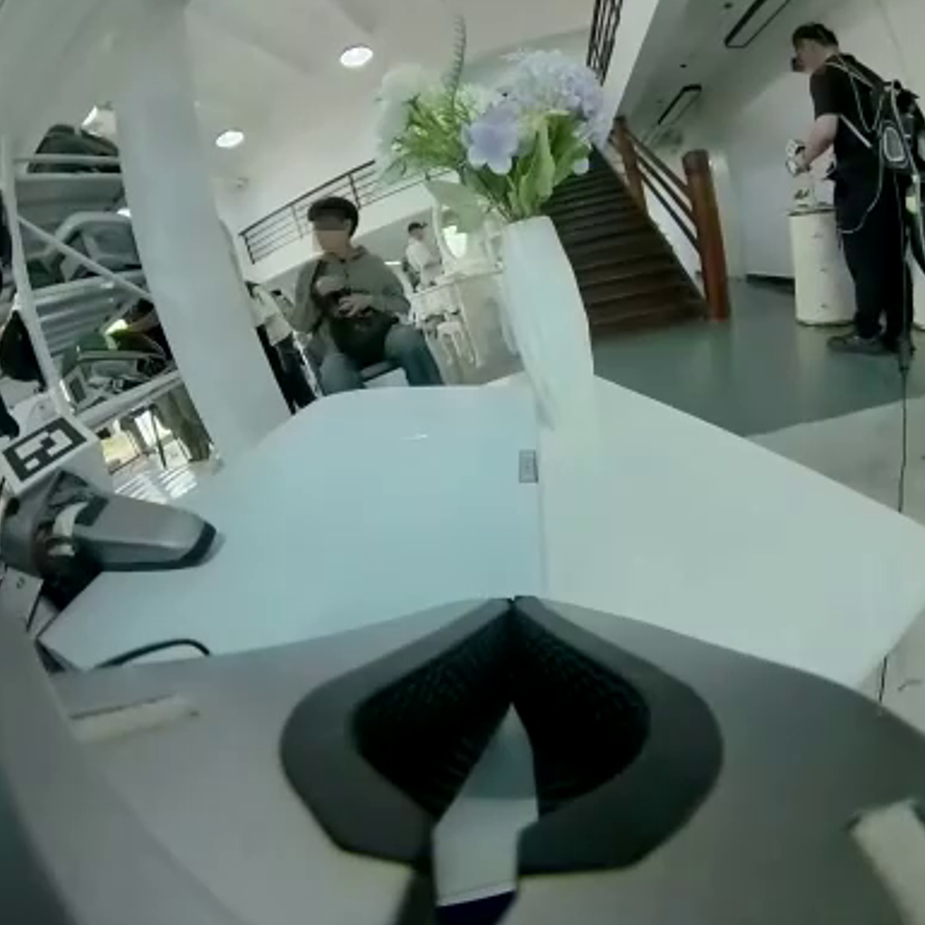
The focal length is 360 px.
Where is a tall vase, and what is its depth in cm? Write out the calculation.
Position in the image: (539, 339)
Opposite edges: (509, 343), (587, 319)
Size in pixels = sqrt((587 - 509)^2 + (343 - 319)^2) = 82 px
Actual size ≈ 8.3 cm
Distance from the camera = focal length * actual size / size in pixels = 360 * 8.3 / 82 = 36.4 cm
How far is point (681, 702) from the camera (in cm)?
5.3
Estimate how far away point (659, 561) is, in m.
0.197
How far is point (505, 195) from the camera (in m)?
0.296
